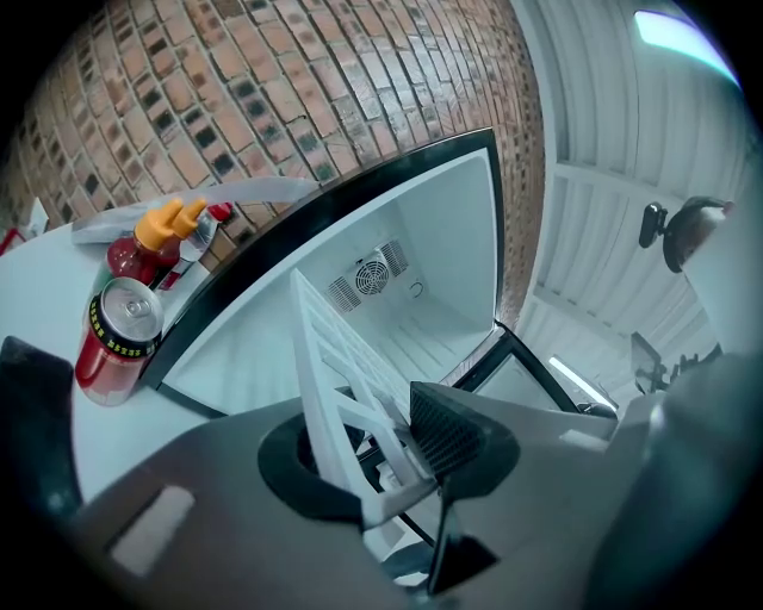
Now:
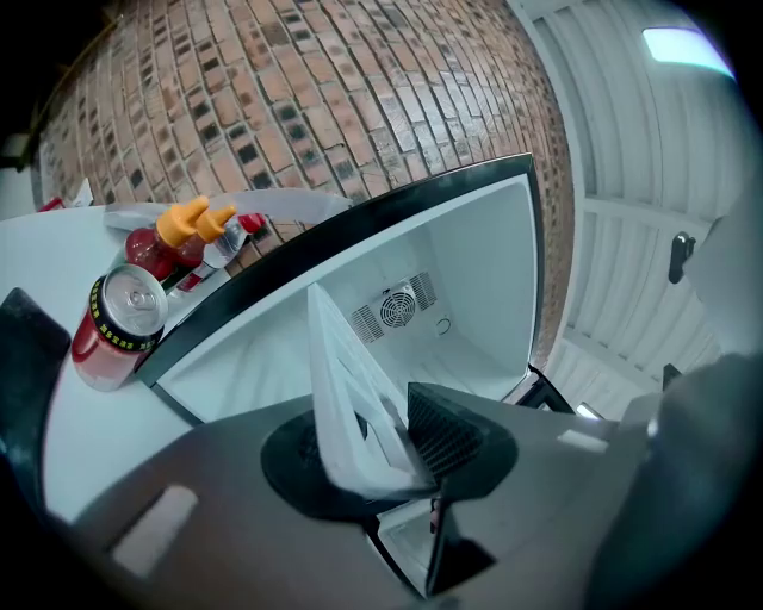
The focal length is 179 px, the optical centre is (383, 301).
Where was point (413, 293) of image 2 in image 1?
[385, 261]
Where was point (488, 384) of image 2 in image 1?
[459, 339]
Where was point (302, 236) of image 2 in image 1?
[276, 225]
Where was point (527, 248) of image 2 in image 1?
[487, 216]
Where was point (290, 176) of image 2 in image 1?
[252, 155]
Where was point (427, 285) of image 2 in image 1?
[398, 252]
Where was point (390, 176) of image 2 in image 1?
[355, 145]
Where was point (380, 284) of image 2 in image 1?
[353, 255]
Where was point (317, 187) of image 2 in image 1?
[281, 163]
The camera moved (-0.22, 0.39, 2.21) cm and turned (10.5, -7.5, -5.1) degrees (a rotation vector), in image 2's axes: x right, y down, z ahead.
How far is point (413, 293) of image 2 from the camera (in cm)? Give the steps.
Match in image 1: (385, 261)
Lens distortion: small
Without the rotation = (385, 261) rotated by (-10.5, 7.5, 5.1) degrees = (410, 296)
Parallax in x = 410 - 413 = -3 px, too small to triangulate
Depth ≈ 38.9 cm
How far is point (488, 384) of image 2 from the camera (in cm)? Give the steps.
Match in image 1: (459, 339)
Lens distortion: too large to triangulate
Depth ≈ 33.2 cm
